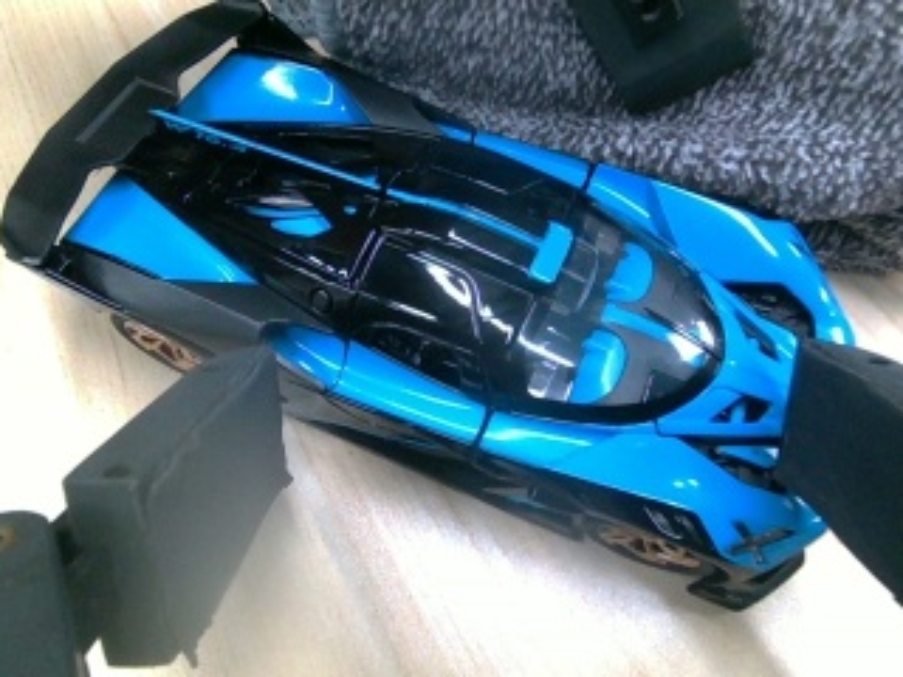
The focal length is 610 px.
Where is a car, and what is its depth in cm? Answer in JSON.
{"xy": [529, 314], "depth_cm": 9.6}
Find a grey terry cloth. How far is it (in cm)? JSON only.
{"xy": [887, 133], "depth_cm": 10.5}
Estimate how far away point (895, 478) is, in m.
0.07
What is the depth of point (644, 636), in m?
0.10
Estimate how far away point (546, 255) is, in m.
0.10
